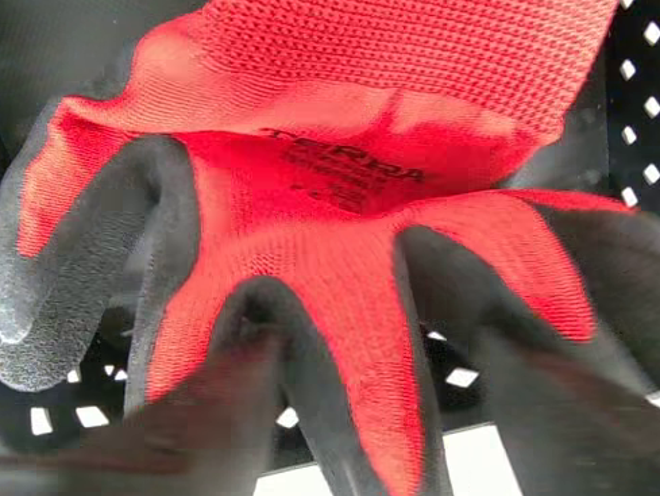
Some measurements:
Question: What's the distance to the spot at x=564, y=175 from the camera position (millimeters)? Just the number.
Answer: 175

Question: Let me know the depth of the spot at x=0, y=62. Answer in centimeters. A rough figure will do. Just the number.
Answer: 16

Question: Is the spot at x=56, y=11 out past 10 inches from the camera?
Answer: no

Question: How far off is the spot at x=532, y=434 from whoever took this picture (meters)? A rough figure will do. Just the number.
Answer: 0.08

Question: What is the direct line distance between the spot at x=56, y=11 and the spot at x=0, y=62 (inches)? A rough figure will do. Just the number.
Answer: 1

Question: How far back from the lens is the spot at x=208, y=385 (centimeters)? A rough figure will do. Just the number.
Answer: 7

